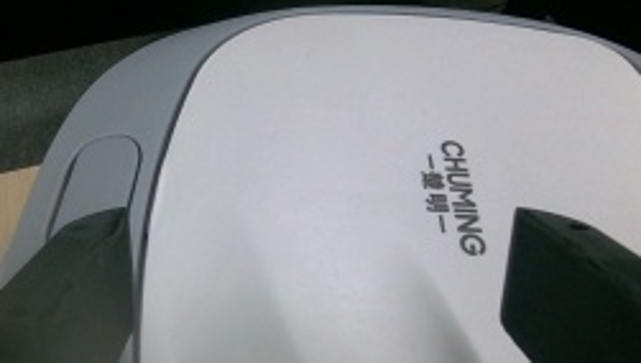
Question: Find the lid. Give the pixel, then the depth in cm.
Answer: (x=392, y=287), 13.2 cm

Question: ok so the spot at pixel (x=180, y=315) and the spot at pixel (x=552, y=6), which one is further away from the camera in this shot
Use a full sentence.
Answer: Of the spot at pixel (x=180, y=315) and the spot at pixel (x=552, y=6), the one with the larger depth is the spot at pixel (x=552, y=6).

